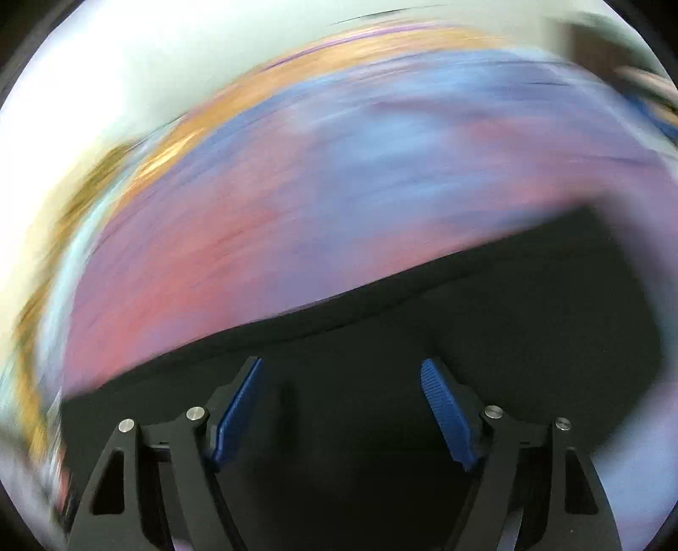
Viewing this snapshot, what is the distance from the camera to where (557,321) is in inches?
3.66

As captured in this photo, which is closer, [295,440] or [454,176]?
[295,440]

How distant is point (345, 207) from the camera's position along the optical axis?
0.160 m

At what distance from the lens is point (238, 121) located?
0.333 meters

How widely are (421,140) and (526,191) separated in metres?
0.086

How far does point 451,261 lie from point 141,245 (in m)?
0.365

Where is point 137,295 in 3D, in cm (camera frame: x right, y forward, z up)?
(-23.0, 22.6, -0.4)

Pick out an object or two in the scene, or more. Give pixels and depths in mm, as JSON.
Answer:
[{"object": "bedspread", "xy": [339, 170], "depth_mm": 177}, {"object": "black pant leg", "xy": [509, 305], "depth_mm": 105}]

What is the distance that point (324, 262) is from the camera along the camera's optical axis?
0.148 meters

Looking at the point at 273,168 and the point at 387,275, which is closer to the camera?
the point at 387,275

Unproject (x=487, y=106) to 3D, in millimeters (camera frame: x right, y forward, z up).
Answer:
(130, 165, 168)

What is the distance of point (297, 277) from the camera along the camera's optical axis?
0.151 m

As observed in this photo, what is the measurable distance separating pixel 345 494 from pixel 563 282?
0.147 metres

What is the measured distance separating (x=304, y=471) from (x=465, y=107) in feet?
0.950

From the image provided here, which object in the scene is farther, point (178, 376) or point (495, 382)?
point (178, 376)

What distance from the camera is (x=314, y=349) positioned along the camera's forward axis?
12.8 centimetres

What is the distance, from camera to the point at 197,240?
0.211 meters

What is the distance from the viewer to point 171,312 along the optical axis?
185mm
